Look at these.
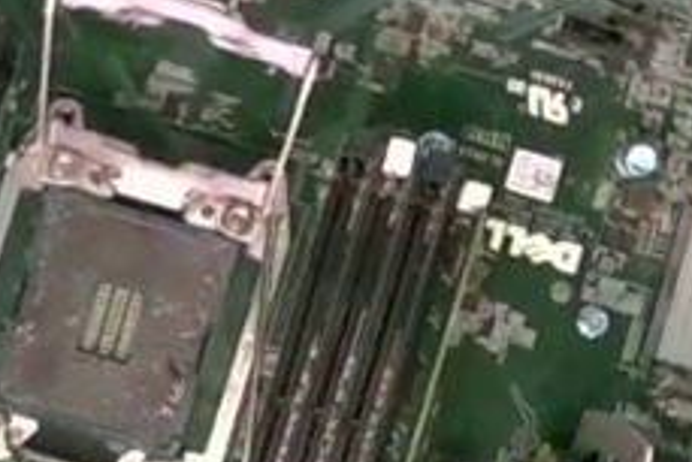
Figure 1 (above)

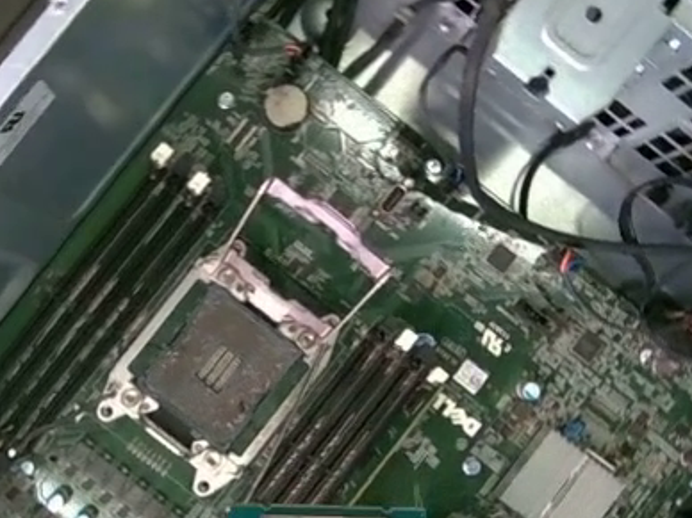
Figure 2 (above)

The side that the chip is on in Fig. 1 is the left.
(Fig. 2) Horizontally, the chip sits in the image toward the left.
